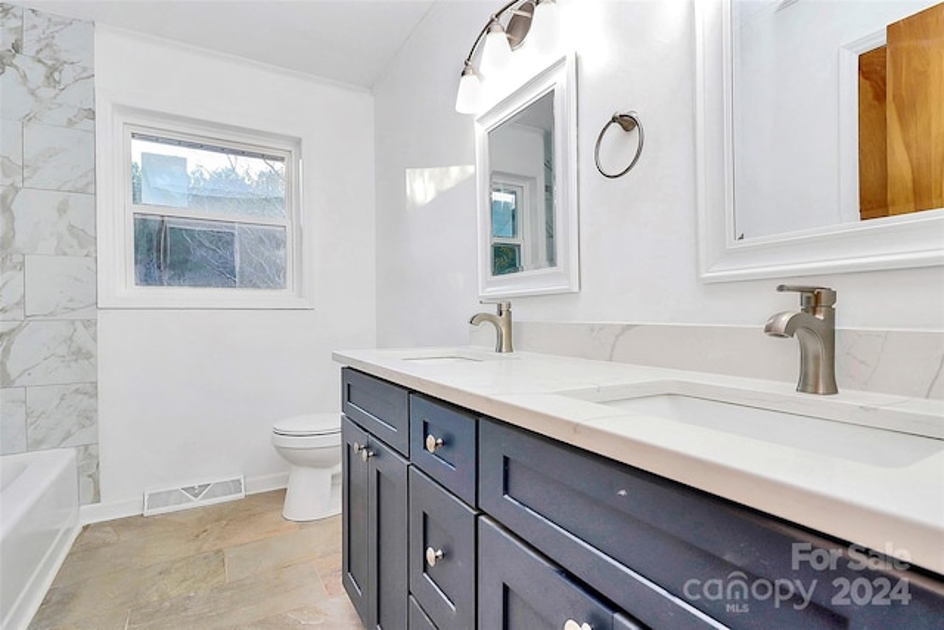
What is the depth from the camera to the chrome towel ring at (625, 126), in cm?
117.5
